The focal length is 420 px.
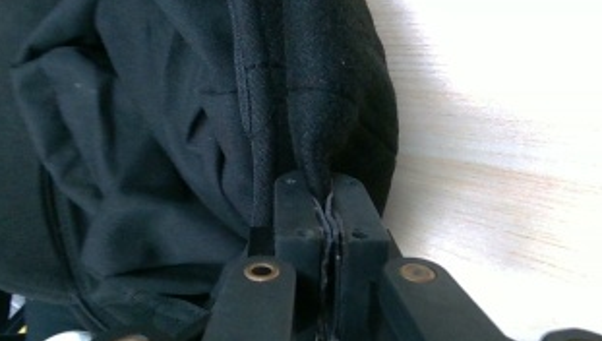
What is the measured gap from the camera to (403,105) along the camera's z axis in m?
0.172

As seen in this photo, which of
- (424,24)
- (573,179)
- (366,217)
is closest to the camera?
(366,217)

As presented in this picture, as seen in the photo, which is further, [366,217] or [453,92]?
[453,92]

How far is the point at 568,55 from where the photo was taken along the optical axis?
14.4cm

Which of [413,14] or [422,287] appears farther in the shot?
[413,14]

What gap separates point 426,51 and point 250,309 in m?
0.136

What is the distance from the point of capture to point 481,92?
0.158 m

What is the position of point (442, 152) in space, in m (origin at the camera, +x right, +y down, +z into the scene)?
(0.054, -0.007, 0.165)

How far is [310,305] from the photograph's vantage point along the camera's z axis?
0.084 meters

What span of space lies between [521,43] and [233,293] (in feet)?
0.451

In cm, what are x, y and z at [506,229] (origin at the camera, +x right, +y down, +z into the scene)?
(7.3, 2.1, 15.4)

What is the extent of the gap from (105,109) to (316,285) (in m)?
0.169

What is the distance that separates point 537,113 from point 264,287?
0.125m

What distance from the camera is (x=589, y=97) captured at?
5.57 inches

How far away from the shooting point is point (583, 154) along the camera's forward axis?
0.142 meters

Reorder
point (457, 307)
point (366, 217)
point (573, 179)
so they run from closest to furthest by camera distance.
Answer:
point (457, 307) → point (366, 217) → point (573, 179)

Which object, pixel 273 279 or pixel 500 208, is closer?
pixel 273 279

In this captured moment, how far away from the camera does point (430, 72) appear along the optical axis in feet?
0.547

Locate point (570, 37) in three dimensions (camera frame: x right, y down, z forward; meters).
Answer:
(0.089, -0.044, 0.144)

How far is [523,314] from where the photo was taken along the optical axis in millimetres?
152

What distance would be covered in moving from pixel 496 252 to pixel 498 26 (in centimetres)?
8.1

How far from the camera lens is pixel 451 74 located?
163mm

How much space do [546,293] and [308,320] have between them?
105 mm
